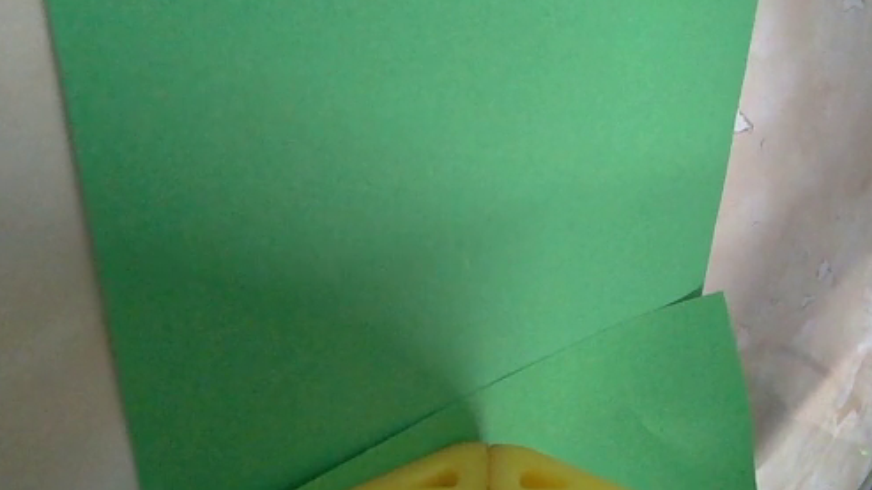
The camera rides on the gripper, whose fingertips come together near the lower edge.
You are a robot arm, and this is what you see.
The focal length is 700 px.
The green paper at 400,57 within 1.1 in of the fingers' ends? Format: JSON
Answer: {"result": false}
